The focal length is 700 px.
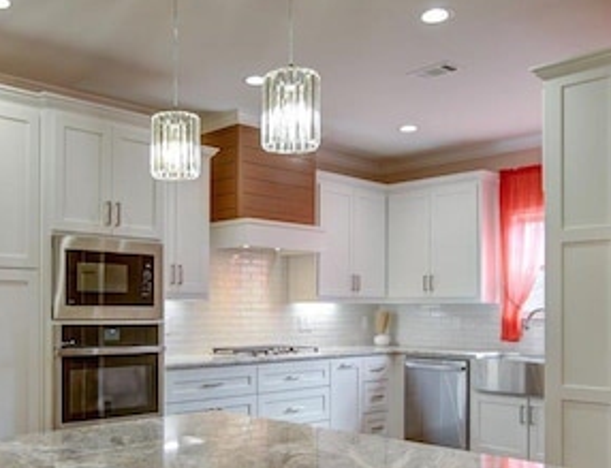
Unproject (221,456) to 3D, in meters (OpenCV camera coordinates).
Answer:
(-0.25, 0.67, 2.04)

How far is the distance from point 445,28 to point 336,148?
103 inches

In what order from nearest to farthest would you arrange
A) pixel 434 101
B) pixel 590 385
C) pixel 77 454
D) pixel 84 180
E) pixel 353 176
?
pixel 77 454, pixel 590 385, pixel 84 180, pixel 434 101, pixel 353 176

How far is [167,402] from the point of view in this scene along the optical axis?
437 cm

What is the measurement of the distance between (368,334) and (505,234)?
1624mm

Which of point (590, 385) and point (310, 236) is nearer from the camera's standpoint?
point (590, 385)

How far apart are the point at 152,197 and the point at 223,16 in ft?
4.30

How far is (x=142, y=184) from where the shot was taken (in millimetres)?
4415

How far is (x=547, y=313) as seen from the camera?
361 cm

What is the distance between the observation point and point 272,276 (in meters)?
6.11

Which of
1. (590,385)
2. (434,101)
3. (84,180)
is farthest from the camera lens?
(434,101)

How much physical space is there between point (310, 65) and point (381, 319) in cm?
308

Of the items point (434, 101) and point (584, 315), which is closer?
point (584, 315)

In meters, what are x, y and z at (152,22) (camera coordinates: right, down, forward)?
(-0.79, -1.06, 3.71)

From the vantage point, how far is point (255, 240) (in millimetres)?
5242

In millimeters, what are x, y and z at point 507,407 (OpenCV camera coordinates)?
(1448, 1269, 5152)

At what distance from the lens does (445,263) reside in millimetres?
6181

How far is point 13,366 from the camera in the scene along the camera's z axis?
367cm

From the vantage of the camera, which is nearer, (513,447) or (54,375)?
(54,375)

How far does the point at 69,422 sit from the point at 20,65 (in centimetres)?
216

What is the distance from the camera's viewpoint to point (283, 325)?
6121 mm

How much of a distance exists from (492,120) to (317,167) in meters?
1.45

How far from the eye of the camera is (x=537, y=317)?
5.93 m
